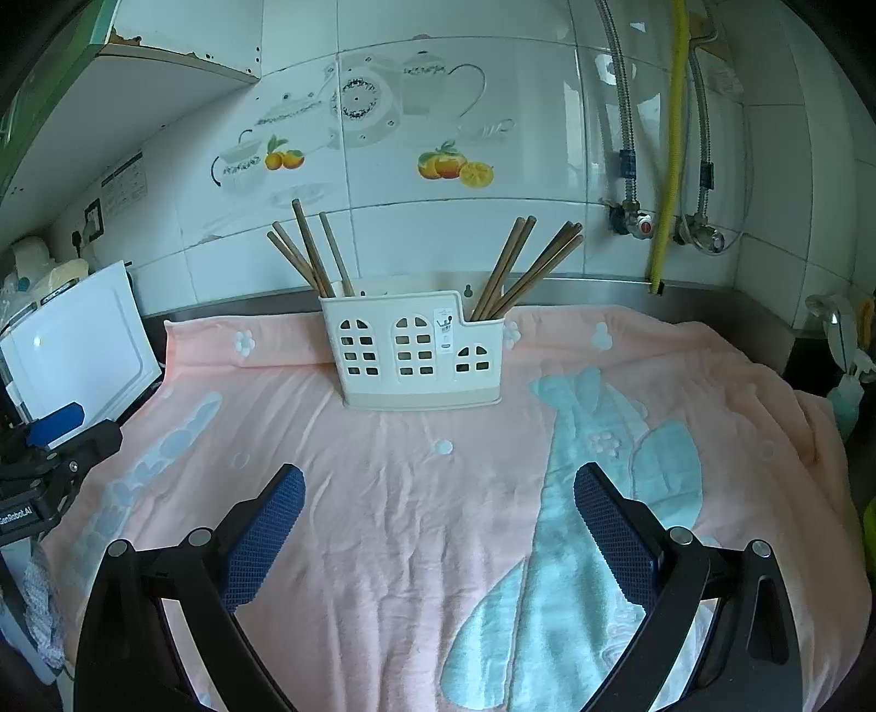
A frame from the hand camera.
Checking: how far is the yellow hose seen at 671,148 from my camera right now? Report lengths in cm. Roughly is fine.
30cm
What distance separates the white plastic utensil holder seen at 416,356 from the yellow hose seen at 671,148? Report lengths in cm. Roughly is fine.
45cm
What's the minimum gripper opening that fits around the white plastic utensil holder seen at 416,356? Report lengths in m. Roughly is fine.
0.19m
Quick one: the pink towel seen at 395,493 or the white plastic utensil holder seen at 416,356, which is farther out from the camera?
the white plastic utensil holder
